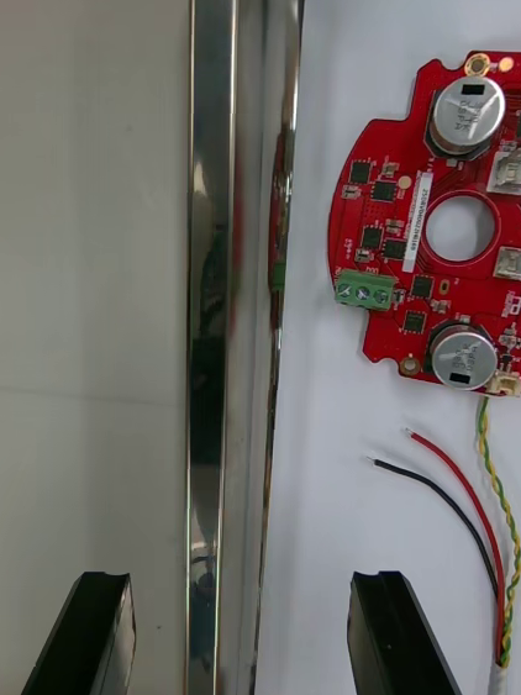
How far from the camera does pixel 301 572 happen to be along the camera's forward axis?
177mm

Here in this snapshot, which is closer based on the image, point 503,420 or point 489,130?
point 489,130

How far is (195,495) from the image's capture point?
5.57 inches

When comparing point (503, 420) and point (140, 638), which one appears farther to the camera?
point (140, 638)

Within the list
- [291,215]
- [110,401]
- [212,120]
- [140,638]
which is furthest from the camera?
[140,638]

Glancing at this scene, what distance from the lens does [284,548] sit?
17.5 centimetres

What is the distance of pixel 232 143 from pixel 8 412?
12.6 cm

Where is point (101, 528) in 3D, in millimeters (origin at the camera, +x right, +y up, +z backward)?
(-61, -69, -183)

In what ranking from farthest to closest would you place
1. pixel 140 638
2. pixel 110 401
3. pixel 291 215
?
pixel 140 638
pixel 110 401
pixel 291 215

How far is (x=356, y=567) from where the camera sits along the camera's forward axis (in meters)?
0.174

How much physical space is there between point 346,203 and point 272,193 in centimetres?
2.2

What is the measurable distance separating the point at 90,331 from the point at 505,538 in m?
0.158

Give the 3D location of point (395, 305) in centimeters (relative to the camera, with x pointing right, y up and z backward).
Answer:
(4.0, 1.2, -14.7)

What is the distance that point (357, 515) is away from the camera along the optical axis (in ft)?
0.556

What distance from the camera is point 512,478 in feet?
0.529

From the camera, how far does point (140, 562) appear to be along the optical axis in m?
0.185

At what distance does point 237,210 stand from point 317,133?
38 millimetres

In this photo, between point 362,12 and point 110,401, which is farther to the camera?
point 110,401

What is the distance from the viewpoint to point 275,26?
132 millimetres

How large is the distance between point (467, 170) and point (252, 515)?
12.4 cm

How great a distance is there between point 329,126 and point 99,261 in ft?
0.270

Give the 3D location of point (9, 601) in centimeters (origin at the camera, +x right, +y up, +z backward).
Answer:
(-10.4, -10.6, -19.6)

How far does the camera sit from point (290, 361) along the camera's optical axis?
0.159 metres
